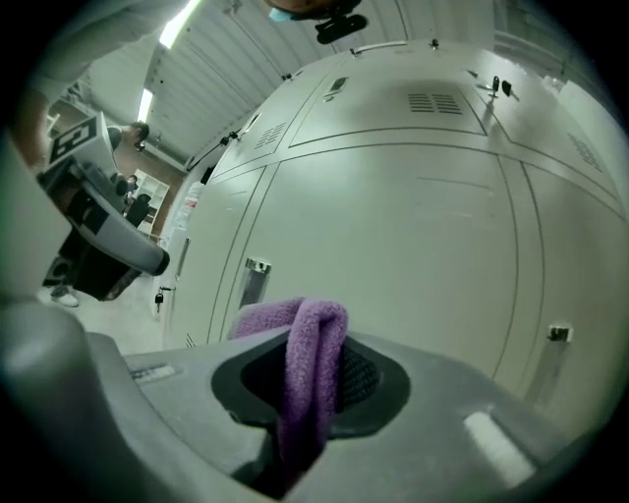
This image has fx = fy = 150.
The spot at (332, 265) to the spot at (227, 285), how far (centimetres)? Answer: 14.6 cm.
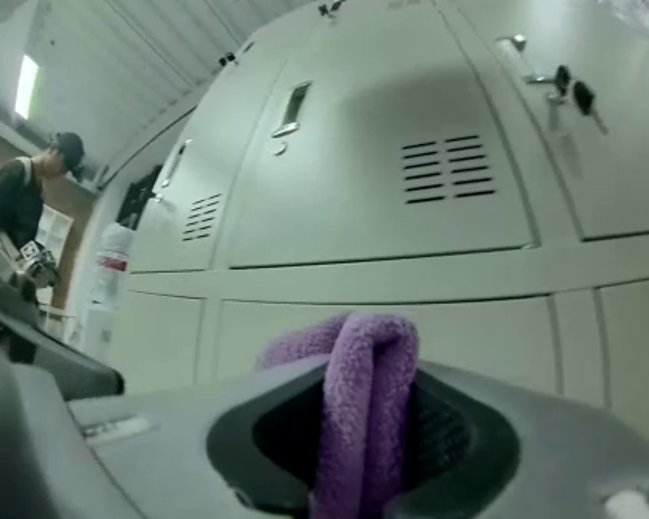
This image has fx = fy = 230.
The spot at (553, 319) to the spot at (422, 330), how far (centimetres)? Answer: 7.9 cm.
